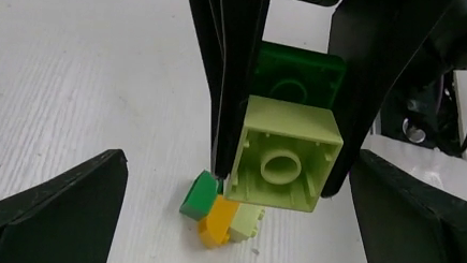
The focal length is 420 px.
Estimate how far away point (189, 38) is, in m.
0.423
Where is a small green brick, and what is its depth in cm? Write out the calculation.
Location: (199, 202)
Opposite edges: (190, 190), (214, 202)
Span in pixels = √((214 - 190)² + (202 - 190)²) = 27 px
Real span ≈ 2.1 cm
Depth = focal length × real span / span in pixels = 420 × 2.1 / 27 = 32.7 cm
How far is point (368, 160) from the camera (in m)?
0.130
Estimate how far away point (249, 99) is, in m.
0.138
